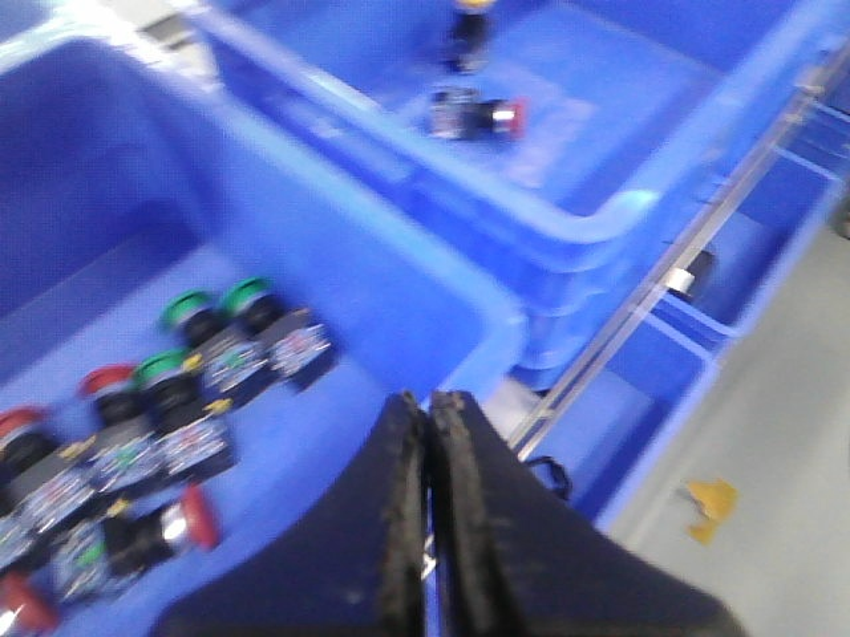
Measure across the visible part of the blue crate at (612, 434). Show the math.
Actual span ≈ 26.4 cm
Edge pixels: (574, 484), (687, 338)
Span in pixels = √((687 − 574)² + (484 − 338)²) = 185 px
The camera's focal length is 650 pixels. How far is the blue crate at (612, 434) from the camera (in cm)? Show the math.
Distance from the camera = focal length × actual span ÷ span in pixels = 650 × 26.4 ÷ 185 = 92.8 cm
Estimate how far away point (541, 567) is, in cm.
6.4
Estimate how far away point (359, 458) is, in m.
0.09
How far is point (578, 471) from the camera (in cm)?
96.7
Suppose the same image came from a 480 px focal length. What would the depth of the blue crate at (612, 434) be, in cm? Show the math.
Distance from the camera = focal length × actual span ÷ span in pixels = 480 × 26.4 ÷ 185 = 68.5 cm
